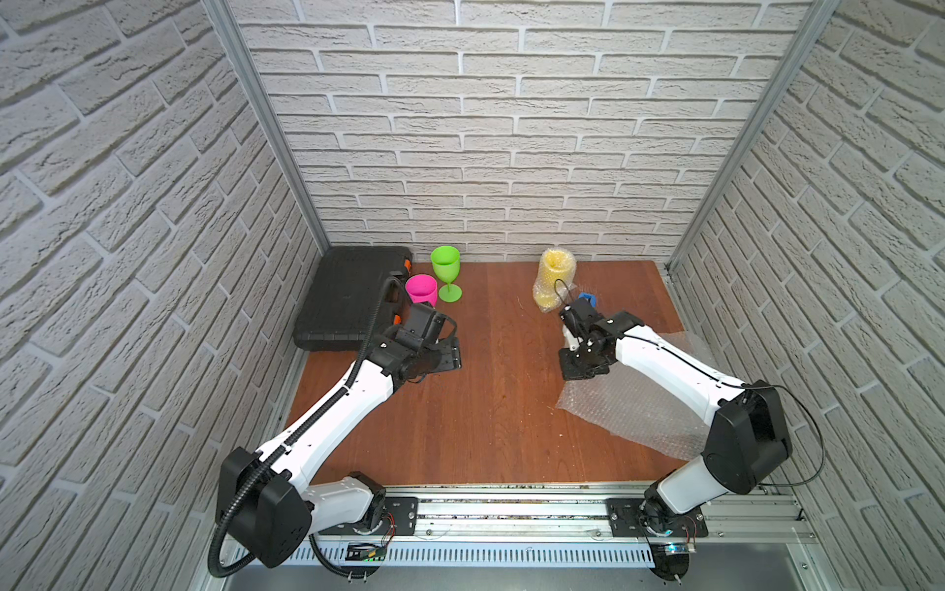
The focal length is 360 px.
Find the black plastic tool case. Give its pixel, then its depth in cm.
(354, 299), 103.9 cm
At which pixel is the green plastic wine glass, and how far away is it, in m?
(446, 260), 1.043 m
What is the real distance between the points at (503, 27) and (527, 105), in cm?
16.9
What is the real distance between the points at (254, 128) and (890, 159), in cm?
125.9
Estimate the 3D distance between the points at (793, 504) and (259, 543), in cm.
103.0
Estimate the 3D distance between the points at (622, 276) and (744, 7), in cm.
71.5
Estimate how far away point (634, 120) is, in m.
0.893
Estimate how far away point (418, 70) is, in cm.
80.6
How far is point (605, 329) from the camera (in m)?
0.609
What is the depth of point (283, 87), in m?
0.836
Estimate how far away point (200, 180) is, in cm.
67.6
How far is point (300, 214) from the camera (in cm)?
106.1
